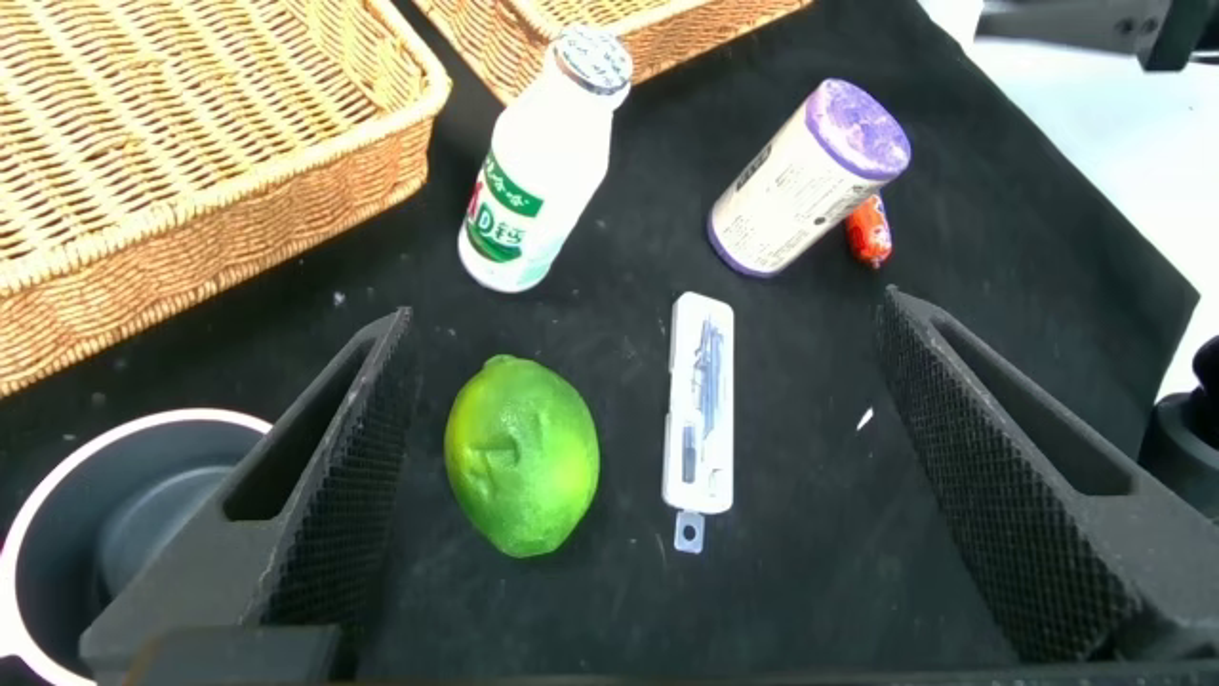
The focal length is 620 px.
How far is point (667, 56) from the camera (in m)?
0.447
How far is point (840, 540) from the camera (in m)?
0.350
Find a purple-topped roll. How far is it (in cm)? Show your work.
Pixel: (804, 176)
Edge pixels: (727, 262), (881, 107)
Apparent size = √((881 − 727)² + (262 − 107)²) = 218 px
Real size ≈ 12.3 cm
Distance = focal length × real size ÷ apparent size = 620 × 12.3 ÷ 218 = 35.0 cm
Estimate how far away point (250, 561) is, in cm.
6.9
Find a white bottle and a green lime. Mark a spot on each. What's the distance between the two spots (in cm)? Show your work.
White bottle: at (528, 170), depth ≈ 25.2 cm
Green lime: at (522, 458), depth ≈ 24.0 cm
Gap in the image plane ≈ 11.6 cm
Depth gap = 25.2 − 24.0 = 1.2 cm
Straight-line distance = √(gap in the image plane² + depth gap²) = √(11.6² + 1.2²) = 11.7 cm
